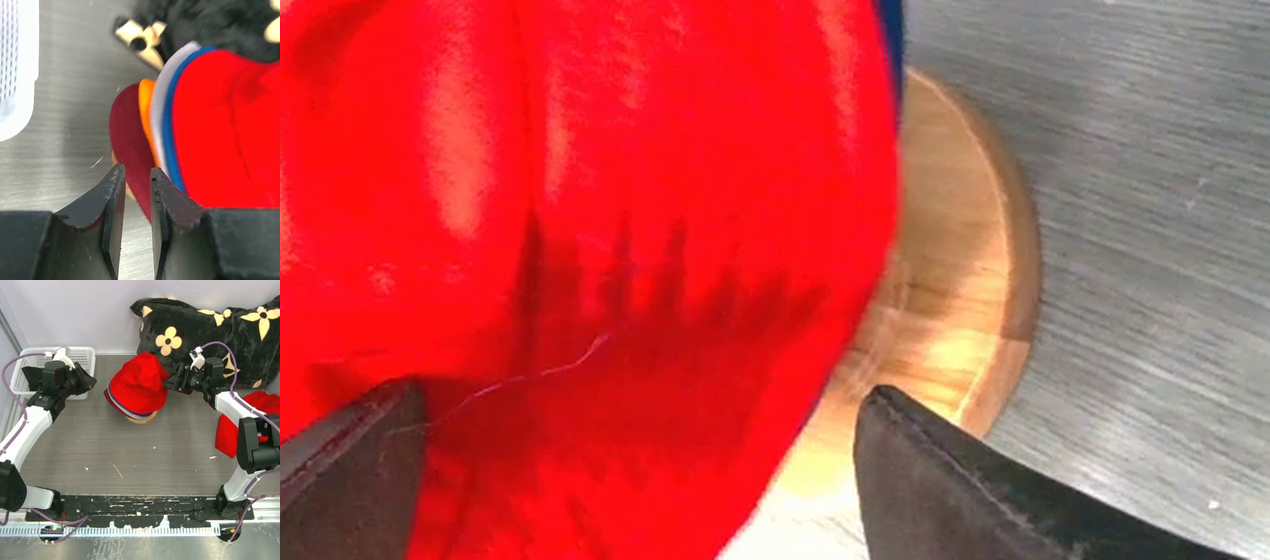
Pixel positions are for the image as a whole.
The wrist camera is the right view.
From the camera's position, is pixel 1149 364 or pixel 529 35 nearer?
pixel 529 35

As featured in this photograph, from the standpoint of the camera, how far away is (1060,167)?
0.936 ft

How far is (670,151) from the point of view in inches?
5.44

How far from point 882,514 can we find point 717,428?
0.036m

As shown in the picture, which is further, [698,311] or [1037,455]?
[1037,455]

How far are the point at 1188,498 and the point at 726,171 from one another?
0.173 meters

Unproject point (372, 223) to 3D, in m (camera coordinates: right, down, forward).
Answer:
(-0.057, -0.008, 0.127)

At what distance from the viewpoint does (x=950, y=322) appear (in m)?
0.280

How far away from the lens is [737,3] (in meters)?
0.140

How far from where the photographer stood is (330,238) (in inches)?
4.90

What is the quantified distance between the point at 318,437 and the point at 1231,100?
23.9cm

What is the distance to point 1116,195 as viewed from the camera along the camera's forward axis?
0.274 m

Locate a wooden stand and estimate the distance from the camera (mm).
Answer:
(958, 280), 279 mm

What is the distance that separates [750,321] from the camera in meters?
0.151

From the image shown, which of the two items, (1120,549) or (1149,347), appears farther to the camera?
(1149,347)

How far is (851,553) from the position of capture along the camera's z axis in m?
0.310

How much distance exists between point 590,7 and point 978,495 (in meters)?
0.086

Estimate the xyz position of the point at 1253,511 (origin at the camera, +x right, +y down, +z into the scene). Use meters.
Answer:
(0.116, 0.057, 0.243)
